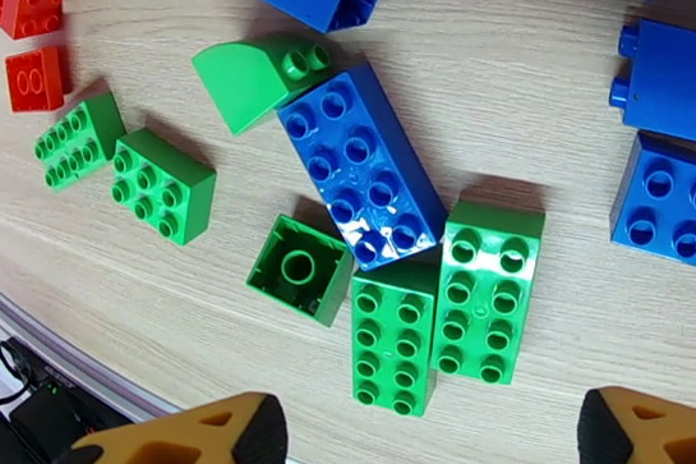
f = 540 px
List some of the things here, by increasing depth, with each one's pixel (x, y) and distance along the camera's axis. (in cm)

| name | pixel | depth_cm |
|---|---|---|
| green toy brick | [247, 81] | 16.5 |
| green toy brick | [491, 253] | 17.1 |
| blue toy brick | [346, 133] | 17.4 |
| green toy brick | [393, 306] | 18.9 |
| green toy brick | [167, 189] | 20.2 |
| green toy brick | [304, 269] | 20.3 |
| green toy brick | [84, 139] | 21.9 |
| red toy brick | [36, 79] | 22.1 |

